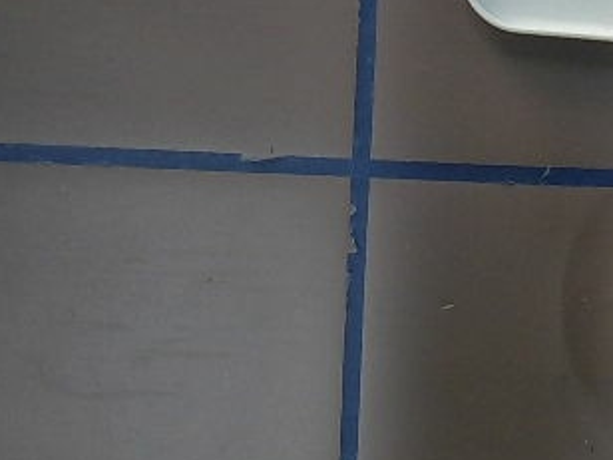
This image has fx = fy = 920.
The depth of the spot at (367, 315) is 508 mm.
The distance between the lens and the spot at (486, 136) is 492 mm.
The z-distance from the camera to the spot at (478, 309) is 501 mm.
Going straight from the spot at (367, 315) to the spot at (46, 239) covers 178 mm.
The camera is separated from the spot at (46, 239) by 520 mm.
The distance between the camera and the spot at (307, 112) comes out to 500 mm.
As the crow flies, the spot at (486, 136) to the spot at (594, 102) is 61 mm.
